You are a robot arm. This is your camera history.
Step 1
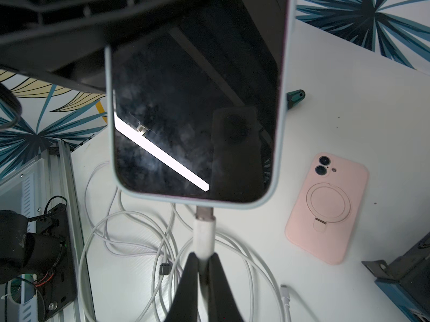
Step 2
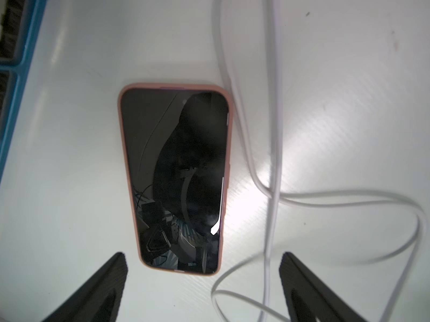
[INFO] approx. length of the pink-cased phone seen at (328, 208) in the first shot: 154 mm
